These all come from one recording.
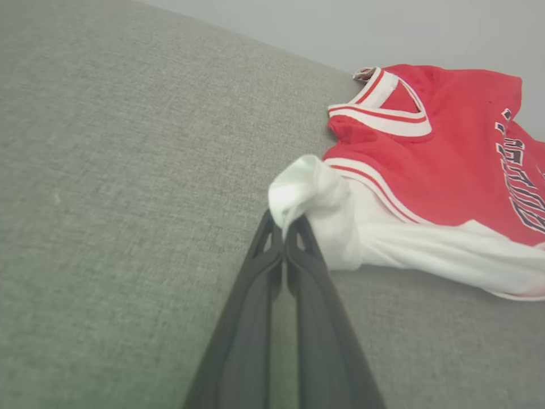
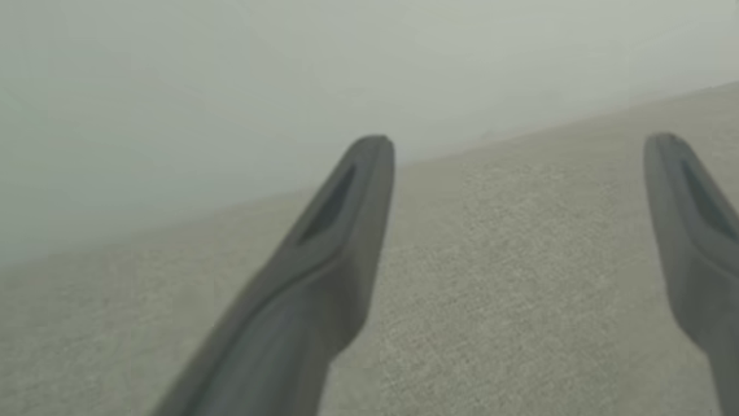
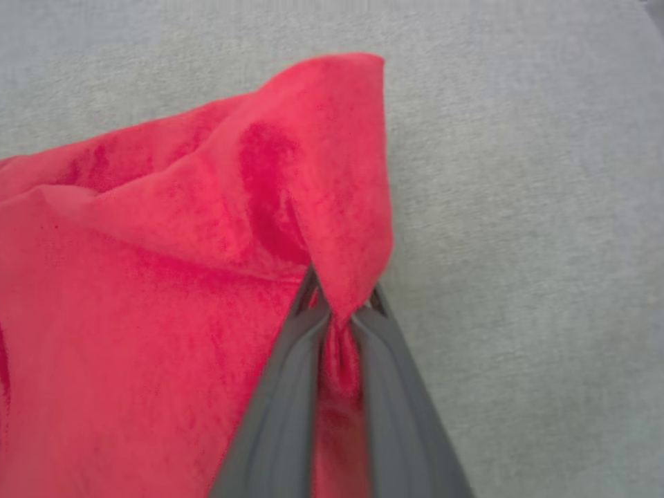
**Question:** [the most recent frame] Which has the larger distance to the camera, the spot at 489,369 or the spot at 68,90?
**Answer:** spot at 68,90

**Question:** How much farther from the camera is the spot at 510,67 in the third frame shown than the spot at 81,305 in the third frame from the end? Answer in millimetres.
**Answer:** 73

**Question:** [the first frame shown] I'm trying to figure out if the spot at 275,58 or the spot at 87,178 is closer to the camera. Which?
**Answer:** spot at 87,178

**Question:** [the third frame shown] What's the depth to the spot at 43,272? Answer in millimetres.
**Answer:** 163

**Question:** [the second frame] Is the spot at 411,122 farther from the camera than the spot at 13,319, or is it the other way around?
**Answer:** spot at 411,122

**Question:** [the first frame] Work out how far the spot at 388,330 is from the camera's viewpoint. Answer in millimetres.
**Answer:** 121

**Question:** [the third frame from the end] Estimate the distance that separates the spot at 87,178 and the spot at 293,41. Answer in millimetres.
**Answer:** 415

